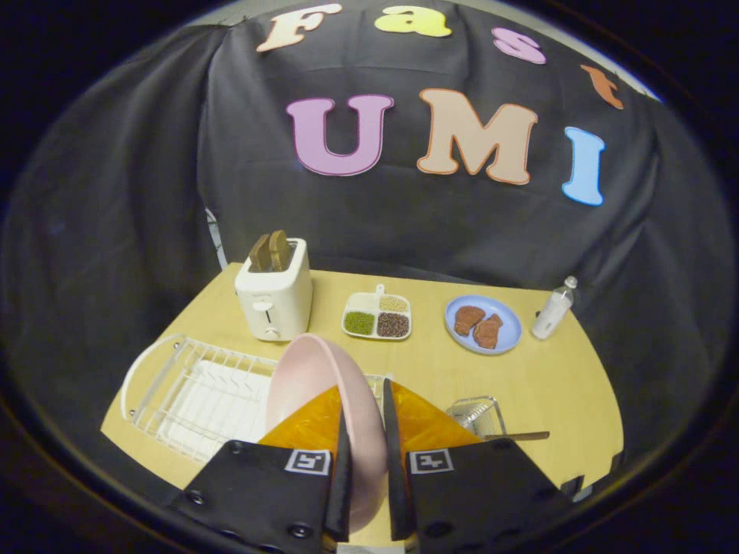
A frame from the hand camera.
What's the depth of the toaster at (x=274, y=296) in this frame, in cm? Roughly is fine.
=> Close to 44 cm.
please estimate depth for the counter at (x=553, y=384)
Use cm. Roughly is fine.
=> It's roughly 39 cm from the lens.
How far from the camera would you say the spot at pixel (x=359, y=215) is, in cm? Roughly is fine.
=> The camera is 79 cm from the spot at pixel (x=359, y=215).
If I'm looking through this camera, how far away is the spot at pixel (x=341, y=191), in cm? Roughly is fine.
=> Looks like 75 cm.
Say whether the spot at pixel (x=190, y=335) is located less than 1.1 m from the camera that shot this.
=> yes
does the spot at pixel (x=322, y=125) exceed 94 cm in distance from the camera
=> no
